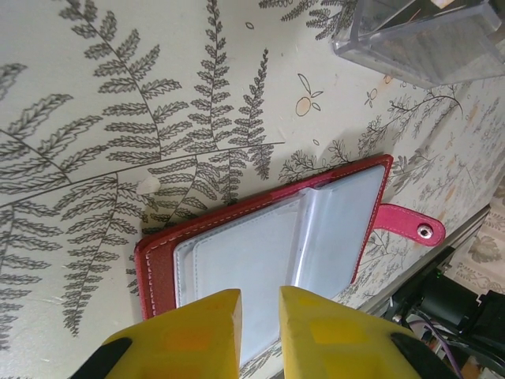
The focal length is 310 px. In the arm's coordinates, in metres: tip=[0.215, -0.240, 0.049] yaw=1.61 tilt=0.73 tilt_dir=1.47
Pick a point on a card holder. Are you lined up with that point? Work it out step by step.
Card holder: at (260, 237)
Spot straight below the gripper: (209, 255)
Gap right in the picture ≈ 0.026 m
Gap up in the picture ≈ -0.005 m (as if seen from straight overhead; perspective puts the point's pixel above the landing spot)
Picture right, in the arm's axes = (cos(yaw), sin(yaw)) = (cos(1.61), sin(1.61)) = (-0.039, 0.999)
Picture up, in the arm's axes = (-sin(yaw), cos(yaw)) = (-0.999, -0.039)
Move = gap right × picture right + gap up × picture up = 0.026 × (-0.039, 0.999) + (-0.005) × (-0.999, -0.039) = (0.004, 0.026) m
Goal = tip + move = (0.215, -0.240) + (0.004, 0.026) = (0.219, -0.214) m
Length of the move = √(0.004² + 0.026²) = 0.026 m
Lined up (within 0.02 m)? 0.026 ≥ 0.02, so no
